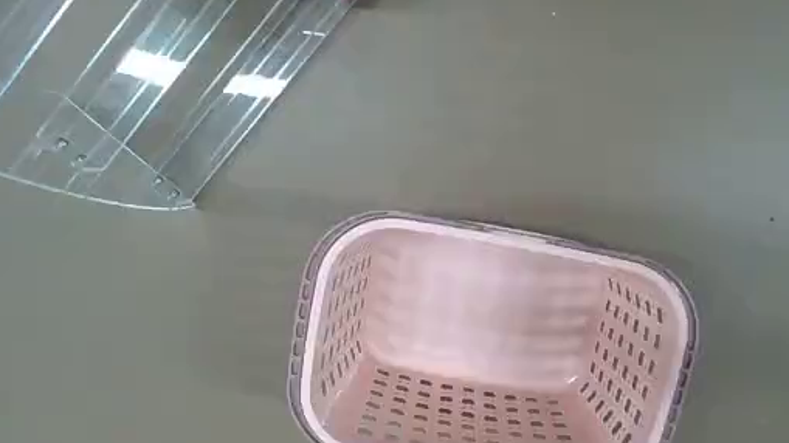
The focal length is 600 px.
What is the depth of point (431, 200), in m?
0.605
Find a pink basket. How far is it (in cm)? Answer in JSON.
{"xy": [470, 350], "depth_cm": 62.7}
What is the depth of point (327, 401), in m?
0.490
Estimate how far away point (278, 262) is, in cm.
61.3
